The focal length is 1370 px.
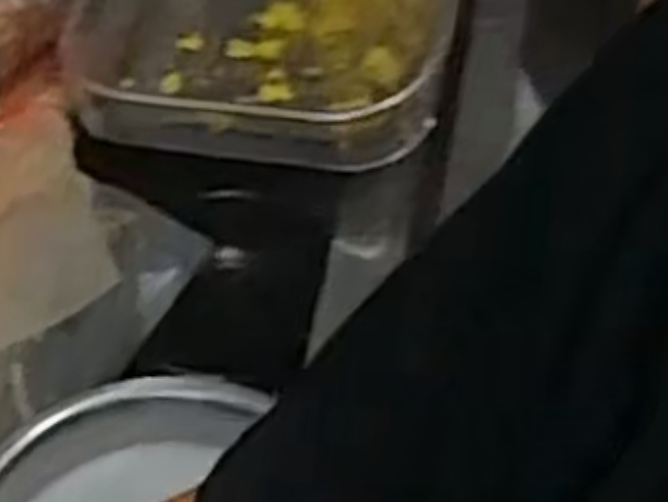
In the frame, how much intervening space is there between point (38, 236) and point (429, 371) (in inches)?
12.82

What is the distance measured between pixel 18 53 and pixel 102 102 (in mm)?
93

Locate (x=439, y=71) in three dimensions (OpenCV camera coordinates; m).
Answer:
(0.053, -0.090, 0.696)

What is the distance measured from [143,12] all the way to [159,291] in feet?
0.692

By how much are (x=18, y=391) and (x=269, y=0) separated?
1.040 ft

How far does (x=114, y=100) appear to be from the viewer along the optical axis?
73.1cm

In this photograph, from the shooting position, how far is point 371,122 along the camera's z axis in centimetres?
70.3

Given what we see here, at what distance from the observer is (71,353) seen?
0.663 meters

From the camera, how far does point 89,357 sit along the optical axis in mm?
670

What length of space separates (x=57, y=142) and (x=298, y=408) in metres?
0.347

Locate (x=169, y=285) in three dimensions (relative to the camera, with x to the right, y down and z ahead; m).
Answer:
(-0.083, 0.017, 0.692)

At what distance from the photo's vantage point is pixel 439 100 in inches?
27.66

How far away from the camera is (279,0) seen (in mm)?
820

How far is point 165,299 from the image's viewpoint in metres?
0.694

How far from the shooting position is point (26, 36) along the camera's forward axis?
0.797 metres

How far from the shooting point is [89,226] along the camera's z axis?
65.4 cm

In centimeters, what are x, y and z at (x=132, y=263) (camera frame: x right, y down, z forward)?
(-10.5, 0.7, 70.9)
